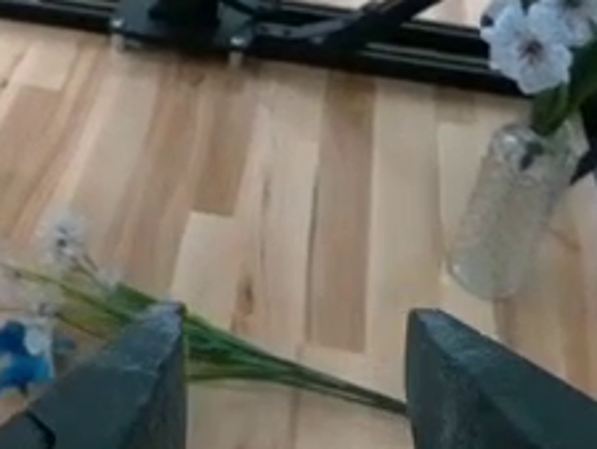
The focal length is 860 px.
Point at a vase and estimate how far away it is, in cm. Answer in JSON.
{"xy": [529, 160], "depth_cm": 52.0}
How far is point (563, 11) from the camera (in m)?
0.466
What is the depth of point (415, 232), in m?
0.634
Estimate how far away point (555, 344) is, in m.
0.571
